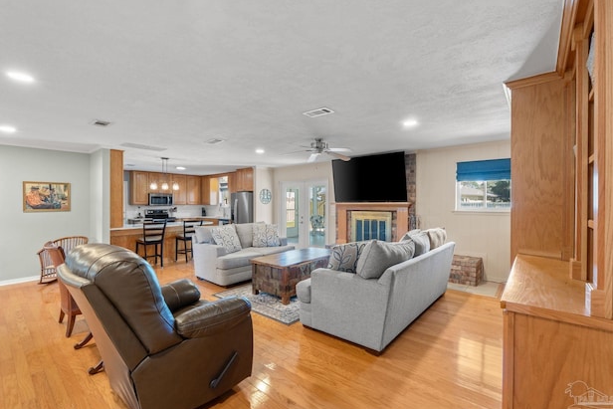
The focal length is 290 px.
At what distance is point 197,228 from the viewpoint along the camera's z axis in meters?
5.14

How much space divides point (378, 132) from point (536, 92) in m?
2.08

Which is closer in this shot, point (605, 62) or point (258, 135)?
point (605, 62)

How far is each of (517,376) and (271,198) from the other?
7669 millimetres

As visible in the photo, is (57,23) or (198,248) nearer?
(57,23)

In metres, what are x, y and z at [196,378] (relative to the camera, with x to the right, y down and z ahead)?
(-0.69, 1.09, 1.80)

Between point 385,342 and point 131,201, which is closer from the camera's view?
point 385,342

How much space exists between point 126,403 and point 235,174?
7286 mm

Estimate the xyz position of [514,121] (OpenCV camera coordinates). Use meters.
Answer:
(1.72, -0.68, 2.40)

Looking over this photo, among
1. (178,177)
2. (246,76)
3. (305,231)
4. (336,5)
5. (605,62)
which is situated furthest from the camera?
(178,177)

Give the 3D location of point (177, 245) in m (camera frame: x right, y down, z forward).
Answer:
(-2.96, 0.93, 6.56)

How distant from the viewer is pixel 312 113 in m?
3.30

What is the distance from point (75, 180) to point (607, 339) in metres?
7.08

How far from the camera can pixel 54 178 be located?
5.21 m

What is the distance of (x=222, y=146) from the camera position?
515cm

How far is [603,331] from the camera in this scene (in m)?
1.02

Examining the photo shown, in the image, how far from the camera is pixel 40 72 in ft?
7.06

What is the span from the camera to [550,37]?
181cm

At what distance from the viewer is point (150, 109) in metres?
3.07

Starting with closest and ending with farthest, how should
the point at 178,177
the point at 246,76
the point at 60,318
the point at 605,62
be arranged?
the point at 605,62, the point at 246,76, the point at 60,318, the point at 178,177

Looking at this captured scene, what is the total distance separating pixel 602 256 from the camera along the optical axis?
1.01 meters

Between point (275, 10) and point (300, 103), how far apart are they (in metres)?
1.46

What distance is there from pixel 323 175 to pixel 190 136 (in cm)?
381
